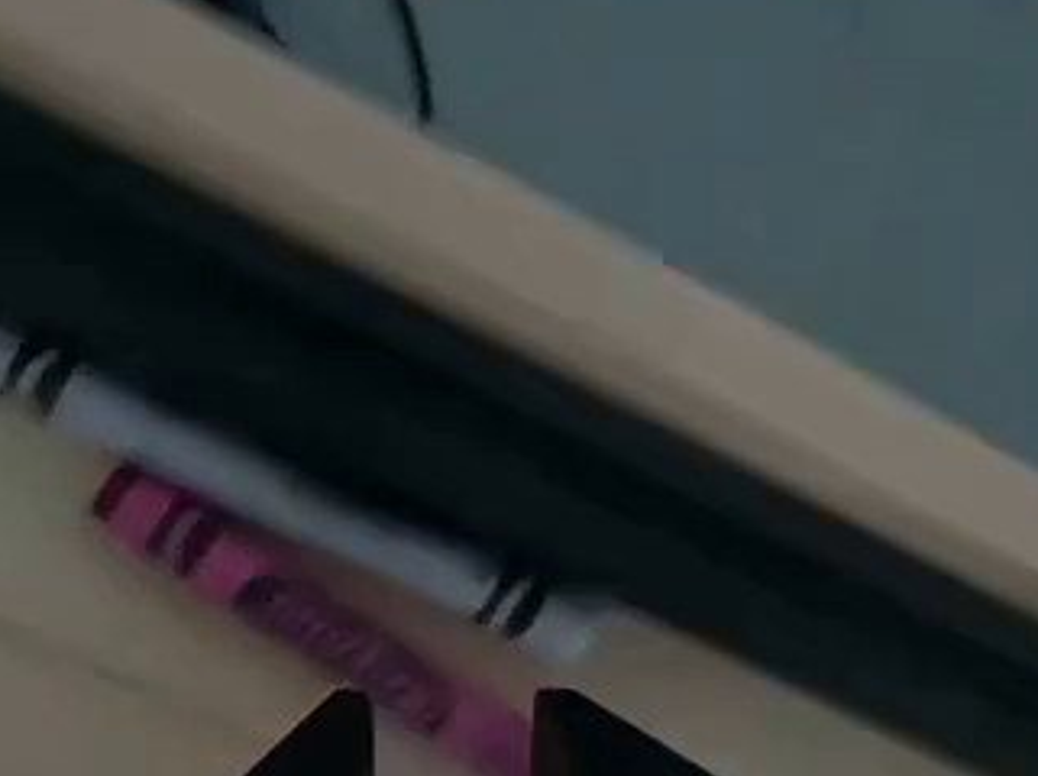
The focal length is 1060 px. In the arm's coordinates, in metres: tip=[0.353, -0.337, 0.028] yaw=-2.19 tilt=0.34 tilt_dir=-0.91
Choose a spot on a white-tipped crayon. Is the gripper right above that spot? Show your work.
White-tipped crayon: pixel (551, 619)
Going straight down, the gripper lands at: (433, 685)
Gap right in the image ≈ 0.014 m
Gap up in the image ≈ 0.008 m
Image right, in the arm's axes = (cos(yaw), sin(yaw)) = (cos(-2.19), sin(-2.19)) = (-0.580, -0.814)
Image up, in the arm's axes = (-sin(yaw), cos(yaw)) = (0.814, -0.580)
Move = gap right * image right + gap up * image up = 0.014 * (-0.580, -0.814) + 0.008 * (0.814, -0.580) = (-0.002, -0.016) m
New position = tip + move = (0.353, -0.337) + (-0.002, -0.016) = (0.351, -0.353) m
Length of the move = sqrt((-0.002)^2 + (-0.016)^2) = 0.016 m
Lined up (within 0.02 m)? 0.016 < 0.02, so yes
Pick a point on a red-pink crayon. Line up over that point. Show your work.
Red-pink crayon: pixel (227, 557)
Going straight down, the gripper lands at: (433, 685)
Gap right in the image ≈ -0.025 m
Gap up in the image ≈ 0.016 m
Image right, in the arm's axes = (cos(yaw), sin(yaw)) = (cos(-2.19), sin(-2.19)) = (-0.580, -0.814)
Image up, in the arm's axes = (-sin(yaw), cos(yaw)) = (0.814, -0.580)
Move = gap right * image right + gap up * image up = -0.025 * (-0.580, -0.814) + 0.016 * (0.814, -0.580) = (0.028, 0.011) m
New position = tip + move = (0.353, -0.337) + (0.028, 0.011) = (0.381, -0.326) m
Length of the move = sqrt(0.028^2 + 0.011^2) = 0.030 m
Lined up before moving (within 0.02 m)? 0.030 >= 0.02, so no
